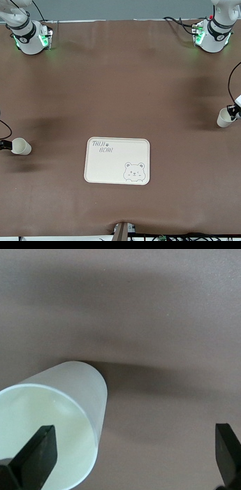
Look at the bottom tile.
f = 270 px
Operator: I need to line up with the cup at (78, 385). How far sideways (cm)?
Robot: The left/right displacement of the cup at (78, 385) relative to the tool tip is 4.0 cm to the left.
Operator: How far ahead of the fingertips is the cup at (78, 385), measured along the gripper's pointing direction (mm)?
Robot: Projected onto the approach axis, the distance from the fingertips to the cup at (78, 385) comes to 24 mm.
